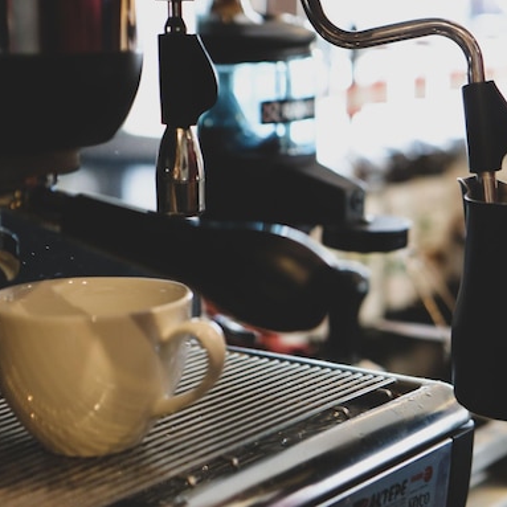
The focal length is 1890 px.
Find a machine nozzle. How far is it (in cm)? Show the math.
Pixel: (180, 174)
Opposite edges: (179, 127), (182, 215)
Span in pixels = sqrt((182 - 179)**2 + (215 - 127)**2) = 88 px
Real span ~ 4.3 cm
Depth = focal length * real span / span in pixels = 1890 * 4.3 / 88 = 92.4 cm
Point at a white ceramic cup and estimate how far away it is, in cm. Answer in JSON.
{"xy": [95, 356], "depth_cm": 88.4}
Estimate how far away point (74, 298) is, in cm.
95.9
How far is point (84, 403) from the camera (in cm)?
88.9
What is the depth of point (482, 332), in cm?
88.6
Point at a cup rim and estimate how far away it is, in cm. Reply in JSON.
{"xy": [8, 291], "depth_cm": 93.9}
